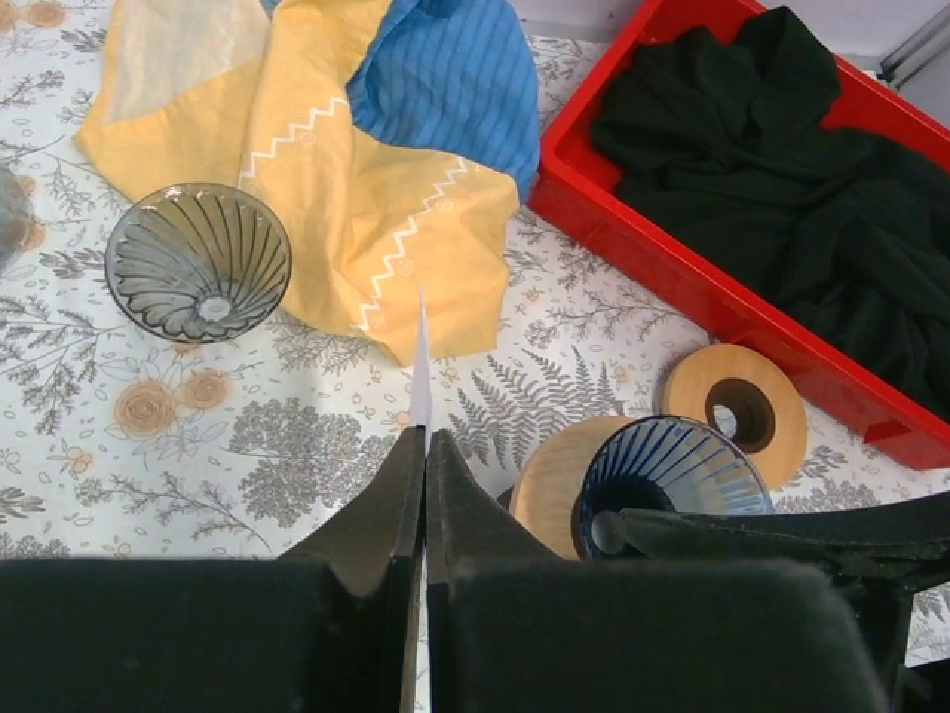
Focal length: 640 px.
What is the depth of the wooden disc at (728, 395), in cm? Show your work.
Real span: about 11.9 cm
Opposite edges: (681, 361), (804, 449)
Span in the image = sqrt((804 - 681)^2 + (449 - 361)^2) = 151 px
Distance from the camera = focal length * real span / span in the image = 640 * 11.9 / 151 = 50.4 cm
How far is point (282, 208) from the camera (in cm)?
42.8
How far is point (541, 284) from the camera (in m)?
0.528
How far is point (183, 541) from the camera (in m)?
0.414
